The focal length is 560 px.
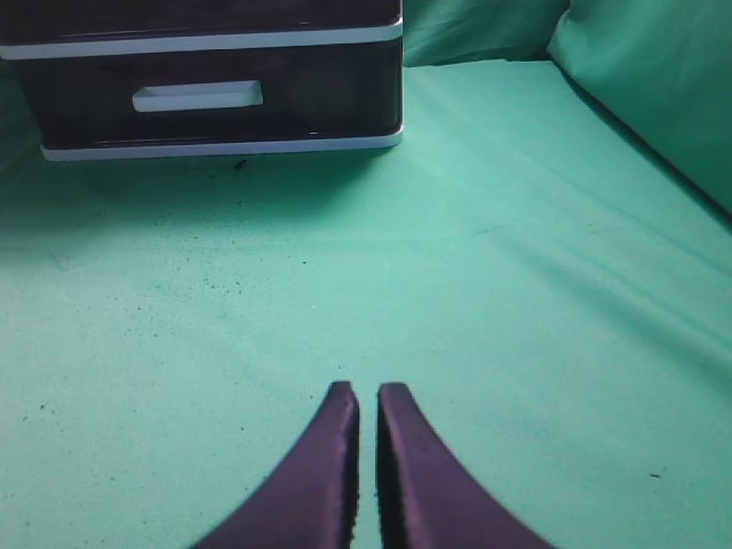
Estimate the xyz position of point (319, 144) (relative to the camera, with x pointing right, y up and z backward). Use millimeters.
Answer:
(-43, 95, -489)

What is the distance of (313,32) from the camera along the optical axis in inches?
17.21

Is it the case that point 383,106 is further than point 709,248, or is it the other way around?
point 383,106

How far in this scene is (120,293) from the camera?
36.3 centimetres

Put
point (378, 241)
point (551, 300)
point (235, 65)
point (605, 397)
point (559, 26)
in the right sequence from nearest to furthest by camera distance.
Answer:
point (605, 397) < point (551, 300) < point (378, 241) < point (235, 65) < point (559, 26)

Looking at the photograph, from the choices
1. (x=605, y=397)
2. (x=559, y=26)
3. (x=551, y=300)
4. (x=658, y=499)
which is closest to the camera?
(x=658, y=499)

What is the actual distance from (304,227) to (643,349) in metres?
0.23

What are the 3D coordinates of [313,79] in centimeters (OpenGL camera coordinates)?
(-4.5, 14.3, -46.1)

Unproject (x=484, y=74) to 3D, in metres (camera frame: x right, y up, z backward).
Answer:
(0.125, 0.194, -0.609)

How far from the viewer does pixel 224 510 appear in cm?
24.5

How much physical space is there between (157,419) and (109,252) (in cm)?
16.2

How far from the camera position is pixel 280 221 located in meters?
0.42

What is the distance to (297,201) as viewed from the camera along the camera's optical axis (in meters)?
0.44

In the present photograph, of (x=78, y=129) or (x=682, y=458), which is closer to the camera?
(x=682, y=458)

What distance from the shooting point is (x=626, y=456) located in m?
0.25

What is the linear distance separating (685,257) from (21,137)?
0.59 m

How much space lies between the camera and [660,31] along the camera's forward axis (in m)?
0.43

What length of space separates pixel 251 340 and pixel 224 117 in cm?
23.9

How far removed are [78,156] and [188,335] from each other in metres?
0.27

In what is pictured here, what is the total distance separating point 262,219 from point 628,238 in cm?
25.6

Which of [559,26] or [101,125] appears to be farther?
[559,26]

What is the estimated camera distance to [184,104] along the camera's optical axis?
0.46 m

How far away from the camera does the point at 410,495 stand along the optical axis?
75 mm
